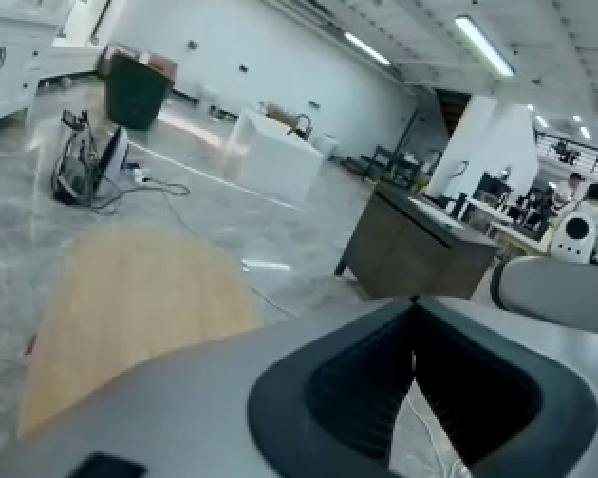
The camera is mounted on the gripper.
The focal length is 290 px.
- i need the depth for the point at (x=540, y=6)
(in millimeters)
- 1259 millimeters.
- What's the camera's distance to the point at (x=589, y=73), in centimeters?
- 172.4 centimeters.
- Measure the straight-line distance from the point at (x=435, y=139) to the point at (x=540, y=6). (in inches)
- 131.5 inches.
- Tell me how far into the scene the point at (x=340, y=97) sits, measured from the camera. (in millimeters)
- 5139 millimeters.
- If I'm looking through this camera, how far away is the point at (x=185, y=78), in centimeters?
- 506.8 centimeters.
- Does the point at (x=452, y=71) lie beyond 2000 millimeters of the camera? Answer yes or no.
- Yes.
